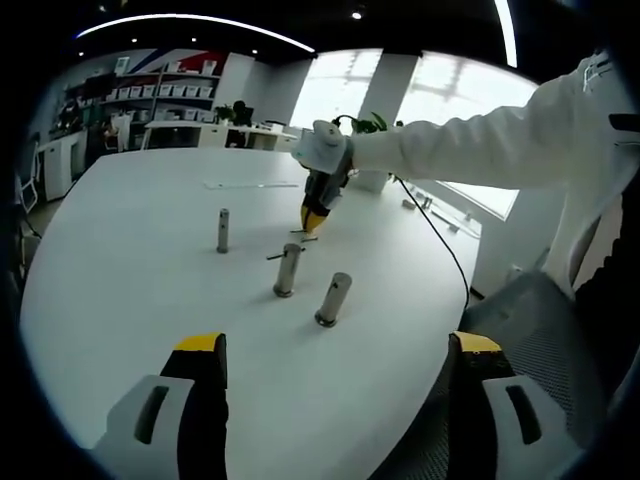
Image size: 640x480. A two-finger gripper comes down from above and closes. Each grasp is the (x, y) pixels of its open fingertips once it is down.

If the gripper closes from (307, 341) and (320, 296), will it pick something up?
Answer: No

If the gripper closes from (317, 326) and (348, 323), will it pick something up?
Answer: No

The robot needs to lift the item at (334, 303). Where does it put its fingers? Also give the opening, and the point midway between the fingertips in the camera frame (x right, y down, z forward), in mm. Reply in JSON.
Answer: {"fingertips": [[320, 299], [348, 299]], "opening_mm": 32, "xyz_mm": [1, 60, 219]}

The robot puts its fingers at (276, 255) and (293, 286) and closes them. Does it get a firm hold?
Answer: Yes

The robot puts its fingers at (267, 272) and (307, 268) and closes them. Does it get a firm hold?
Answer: Yes

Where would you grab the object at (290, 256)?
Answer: [[270, 265], [304, 274]]

